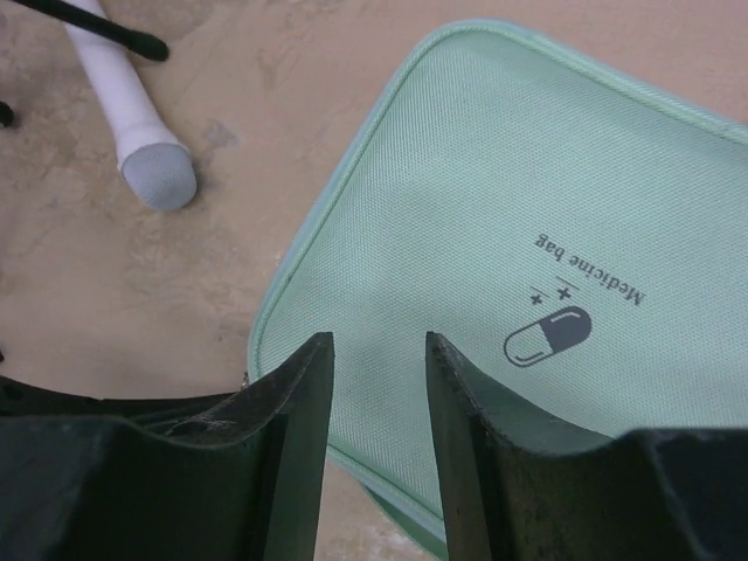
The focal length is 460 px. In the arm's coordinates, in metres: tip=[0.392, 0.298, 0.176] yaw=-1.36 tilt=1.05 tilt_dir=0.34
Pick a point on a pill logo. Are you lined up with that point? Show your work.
Pill logo: pixel (562, 330)
Spot straight below the gripper: (411, 349)
Offset right in the picture ≈ 0.068 m
Offset up in the picture ≈ 0.008 m
Picture right, in the arm's axes = (cos(yaw), sin(yaw)) = (cos(-1.36), sin(-1.36)) = (0.209, -0.978)
Picture up, in the arm's axes = (-sin(yaw), cos(yaw)) = (0.978, 0.209)
Move = offset right × picture right + offset up × picture up = 0.068 × (0.209, -0.978) + 0.008 × (0.978, 0.209) = (0.022, -0.065) m
Target = tip + move = (0.392, 0.298) + (0.022, -0.065) = (0.414, 0.233) m
Length of the move = √(0.022² + (-0.065)²) = 0.069 m
Lined up (within 0.02 m)? 0.069 ≥ 0.02, so no
